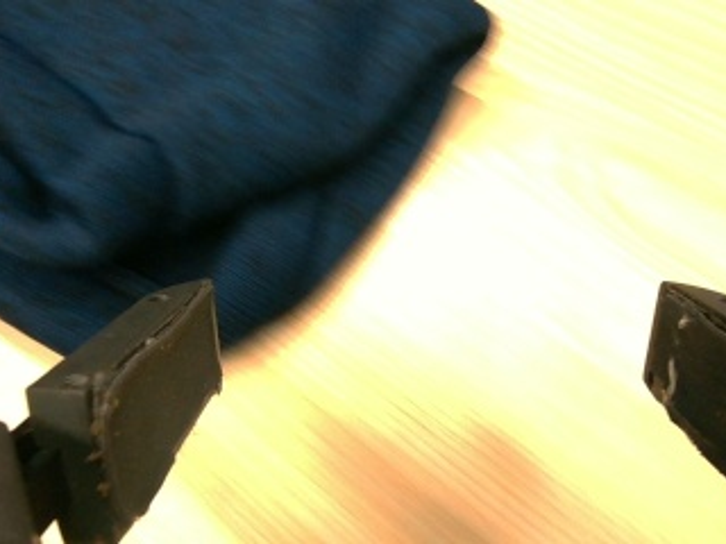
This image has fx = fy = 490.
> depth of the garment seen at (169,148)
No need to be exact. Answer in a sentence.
The camera is 6 inches from the garment seen at (169,148).
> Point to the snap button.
I can't tell, because I don't see any snap button.
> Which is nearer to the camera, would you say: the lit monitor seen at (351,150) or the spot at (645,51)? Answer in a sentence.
I can't spot any lit monitor.
